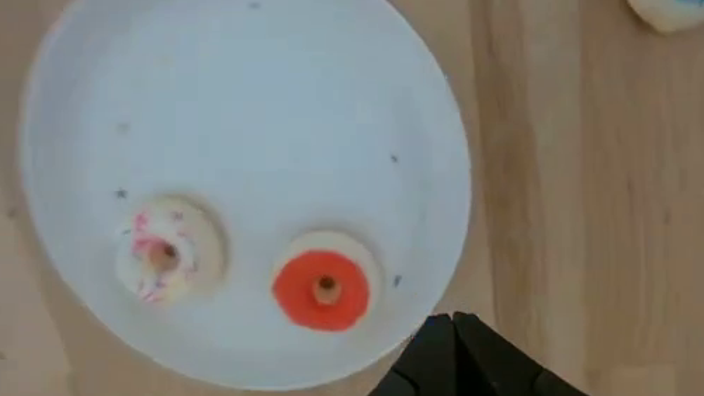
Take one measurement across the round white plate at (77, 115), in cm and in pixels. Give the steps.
Actual size ≈ 19.6 cm
Edges: (24, 189), (471, 189)
Apparent size = 471 - 24 = 447 px
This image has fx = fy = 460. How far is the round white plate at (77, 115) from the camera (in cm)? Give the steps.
Distance = focal length · actual size / apparent size = 460 · 19.6 / 447 = 20.2 cm
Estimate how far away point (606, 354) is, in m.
0.236
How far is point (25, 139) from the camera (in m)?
0.193
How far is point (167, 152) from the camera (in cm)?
21.1
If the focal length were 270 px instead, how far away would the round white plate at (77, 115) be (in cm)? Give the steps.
Distance = focal length · actual size / apparent size = 270 · 19.6 / 447 = 11.8 cm
